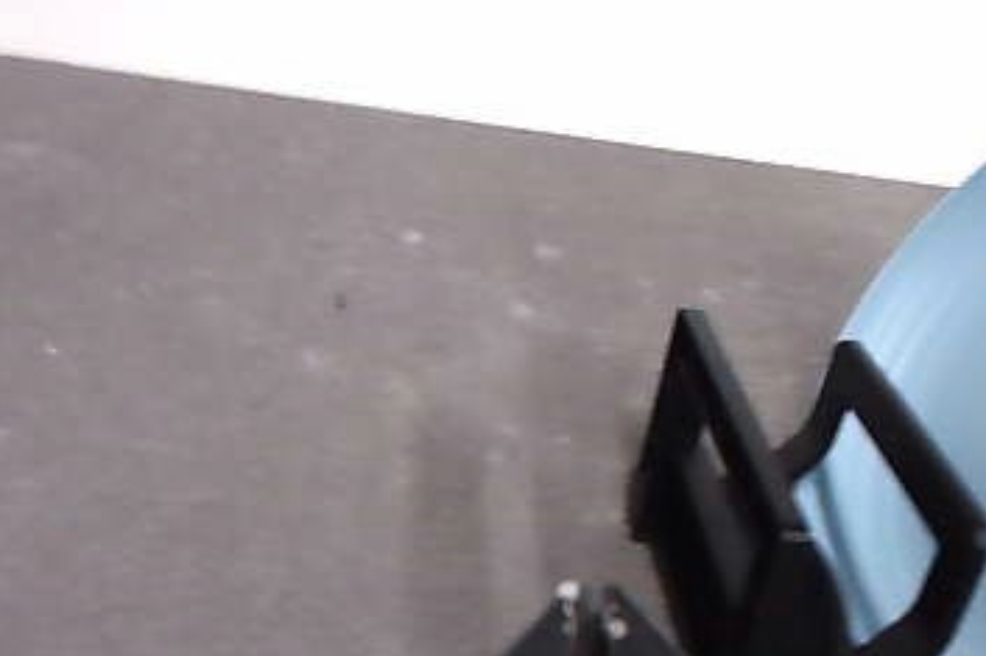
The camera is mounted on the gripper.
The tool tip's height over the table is 5.6 inches.
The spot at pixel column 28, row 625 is 0.0 inches above the table.
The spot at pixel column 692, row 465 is 1.4 inches above the table.
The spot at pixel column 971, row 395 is 2.3 inches above the table.
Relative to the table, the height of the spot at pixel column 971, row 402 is 2.2 inches.
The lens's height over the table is 8.9 inches.
